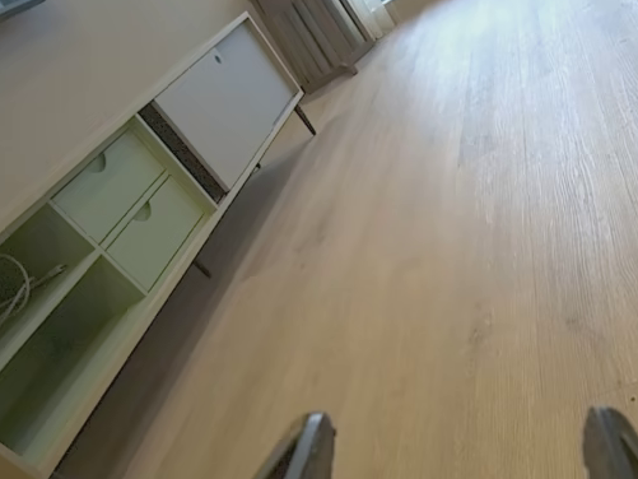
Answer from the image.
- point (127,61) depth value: 259 cm
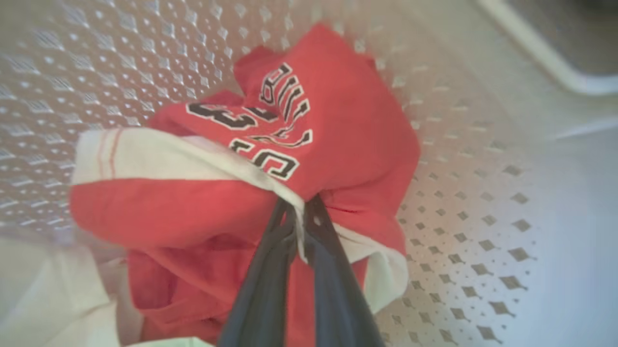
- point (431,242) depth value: 14 cm
